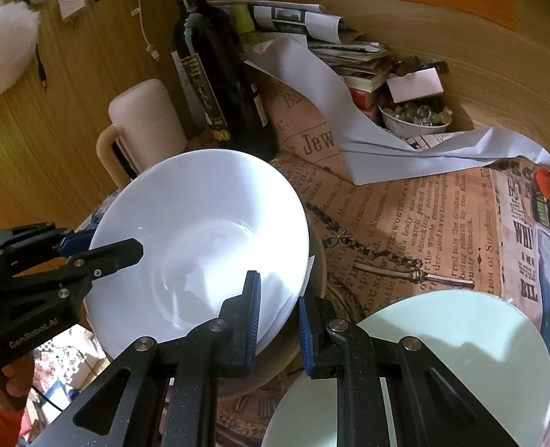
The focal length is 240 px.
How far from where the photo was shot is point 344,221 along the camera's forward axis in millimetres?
212

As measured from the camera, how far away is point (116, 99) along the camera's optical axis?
21.7 centimetres

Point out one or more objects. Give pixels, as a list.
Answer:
- pale green plate (482, 365)

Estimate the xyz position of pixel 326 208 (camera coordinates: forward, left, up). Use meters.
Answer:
(0.225, -0.049, 0.014)

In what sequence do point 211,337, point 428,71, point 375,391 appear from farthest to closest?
point 428,71 > point 211,337 > point 375,391

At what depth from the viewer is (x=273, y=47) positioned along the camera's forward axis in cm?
21.5

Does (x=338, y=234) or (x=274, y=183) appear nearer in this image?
(x=274, y=183)

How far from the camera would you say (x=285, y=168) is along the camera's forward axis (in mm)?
266

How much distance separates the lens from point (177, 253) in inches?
6.81

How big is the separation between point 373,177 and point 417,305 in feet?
0.522

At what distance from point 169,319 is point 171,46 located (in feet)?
1.143

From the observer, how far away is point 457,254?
163 mm

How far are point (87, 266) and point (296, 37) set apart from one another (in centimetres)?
28.9

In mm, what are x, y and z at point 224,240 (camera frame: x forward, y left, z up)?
(172, 37, -12)

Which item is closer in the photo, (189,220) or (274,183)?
(274,183)

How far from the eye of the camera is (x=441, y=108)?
0.234m

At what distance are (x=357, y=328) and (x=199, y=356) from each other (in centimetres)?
5.3

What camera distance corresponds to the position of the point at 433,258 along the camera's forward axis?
167 millimetres
